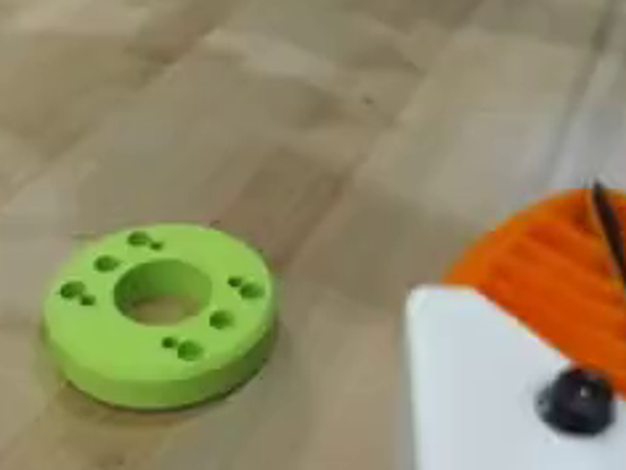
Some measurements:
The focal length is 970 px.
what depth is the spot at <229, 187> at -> Around 47 cm.
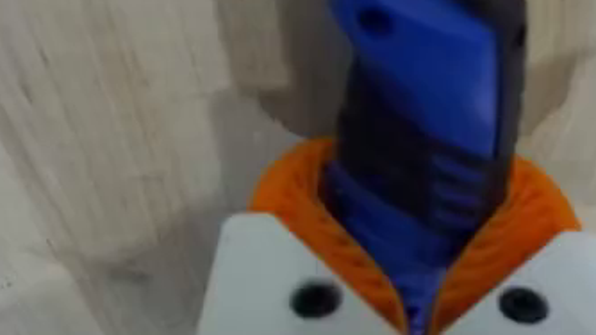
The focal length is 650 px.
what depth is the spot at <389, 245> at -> Around 17 cm.
